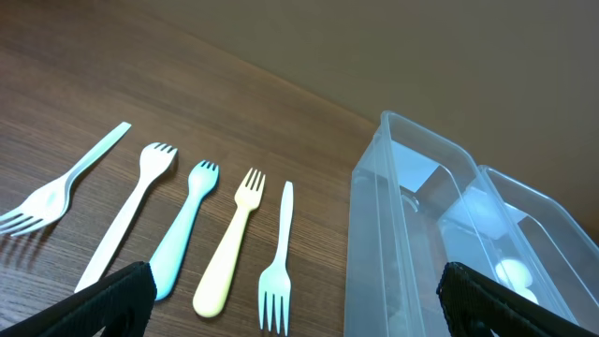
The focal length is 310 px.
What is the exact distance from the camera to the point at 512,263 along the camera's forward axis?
0.272m

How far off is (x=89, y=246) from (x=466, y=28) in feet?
1.887

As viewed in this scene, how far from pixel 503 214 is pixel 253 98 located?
36.1cm

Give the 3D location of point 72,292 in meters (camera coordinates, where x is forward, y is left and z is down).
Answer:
(0.189, 0.143, 0.078)

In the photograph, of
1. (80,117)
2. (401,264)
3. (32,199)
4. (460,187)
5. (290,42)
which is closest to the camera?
(401,264)

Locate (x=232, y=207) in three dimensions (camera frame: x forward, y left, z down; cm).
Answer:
(29.5, 6.5, 3.7)

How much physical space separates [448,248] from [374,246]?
7.45 inches

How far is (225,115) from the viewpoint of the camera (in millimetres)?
408

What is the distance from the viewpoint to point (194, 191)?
0.935ft

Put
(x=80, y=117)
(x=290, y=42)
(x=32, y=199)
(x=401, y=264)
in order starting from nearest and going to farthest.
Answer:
(x=401, y=264) → (x=32, y=199) → (x=80, y=117) → (x=290, y=42)

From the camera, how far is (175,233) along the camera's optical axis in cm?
24.6

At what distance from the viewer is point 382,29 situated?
0.508 metres

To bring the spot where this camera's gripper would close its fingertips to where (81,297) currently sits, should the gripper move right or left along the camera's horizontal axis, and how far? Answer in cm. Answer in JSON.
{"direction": "left", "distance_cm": 4.9}

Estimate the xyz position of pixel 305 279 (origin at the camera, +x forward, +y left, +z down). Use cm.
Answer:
(26.9, -0.5, 9.8)

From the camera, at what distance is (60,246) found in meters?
0.205

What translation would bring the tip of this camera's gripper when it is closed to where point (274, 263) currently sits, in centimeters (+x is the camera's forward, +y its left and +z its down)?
(16.9, 2.1, 4.8)

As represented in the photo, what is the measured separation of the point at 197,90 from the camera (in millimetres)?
424

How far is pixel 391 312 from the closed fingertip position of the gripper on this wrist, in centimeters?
12.2

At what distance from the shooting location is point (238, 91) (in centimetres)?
47.2

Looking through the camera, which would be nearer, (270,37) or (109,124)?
(109,124)

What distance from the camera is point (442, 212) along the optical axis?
0.426m

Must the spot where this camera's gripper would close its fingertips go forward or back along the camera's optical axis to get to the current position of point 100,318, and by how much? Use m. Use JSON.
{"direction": "back", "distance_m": 0.024}

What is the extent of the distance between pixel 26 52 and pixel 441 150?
1.667 ft

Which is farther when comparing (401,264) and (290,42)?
(290,42)

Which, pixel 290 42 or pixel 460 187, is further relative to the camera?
pixel 290 42

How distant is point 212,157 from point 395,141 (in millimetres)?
233

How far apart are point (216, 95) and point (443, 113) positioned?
0.417 metres
